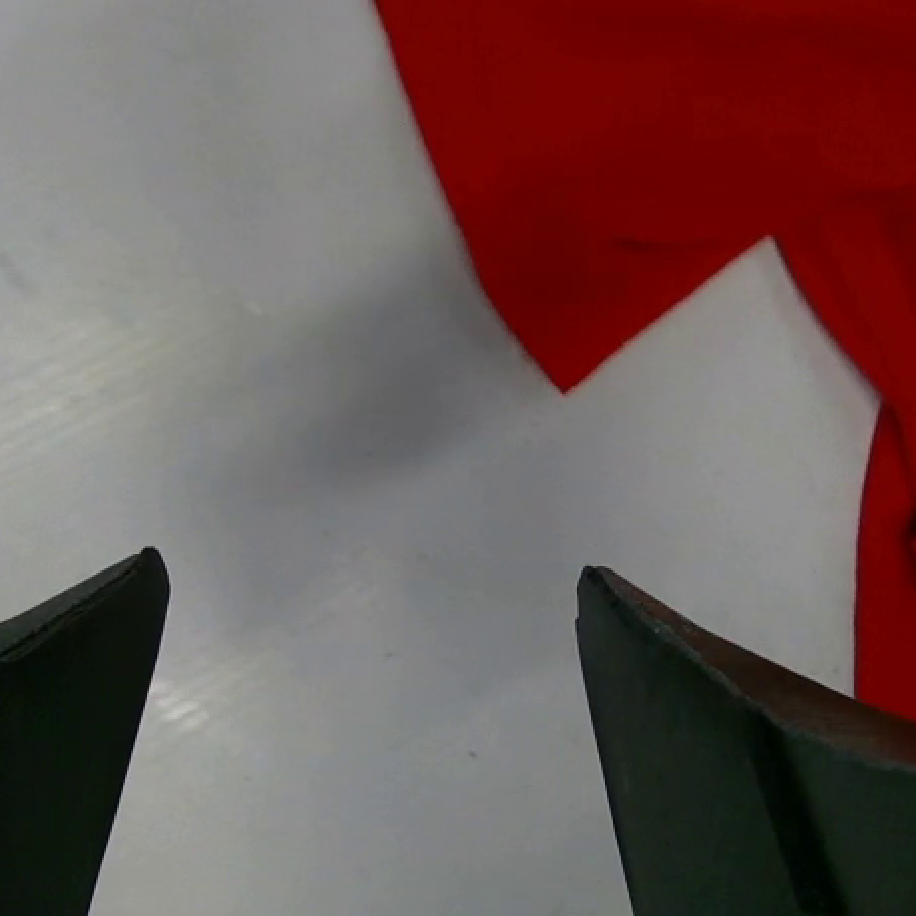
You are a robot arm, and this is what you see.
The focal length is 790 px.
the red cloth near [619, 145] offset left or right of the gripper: Right 74 mm.
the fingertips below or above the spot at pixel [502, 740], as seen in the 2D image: Above.
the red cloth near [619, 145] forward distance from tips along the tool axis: 163 mm.
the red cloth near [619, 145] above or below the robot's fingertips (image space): Above.
